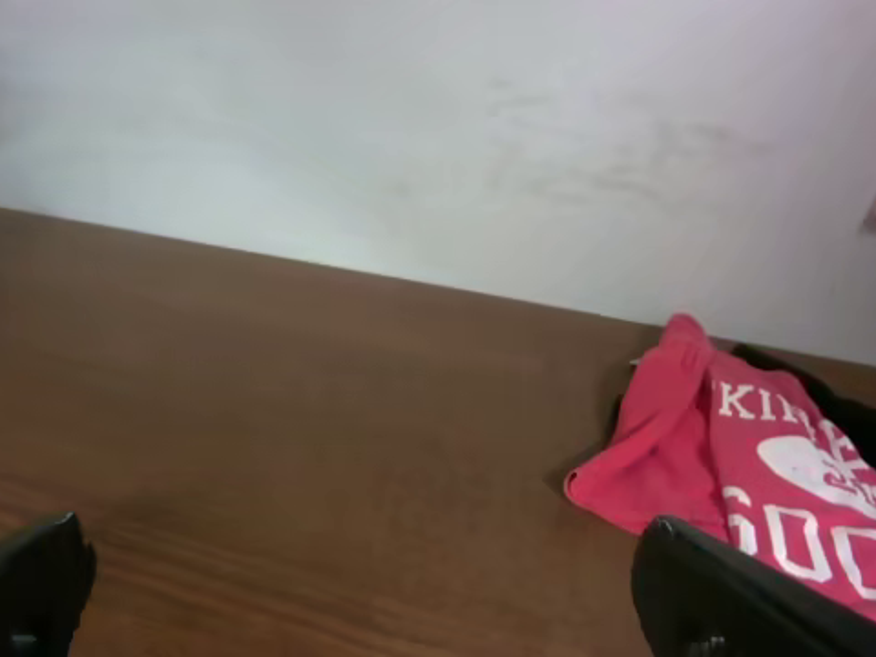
The estimated depth of the cloth at pixel x=725, y=457 from the camera is 35.9 cm.
To bring the tool in line with the cloth at pixel x=725, y=457, nudge it right.
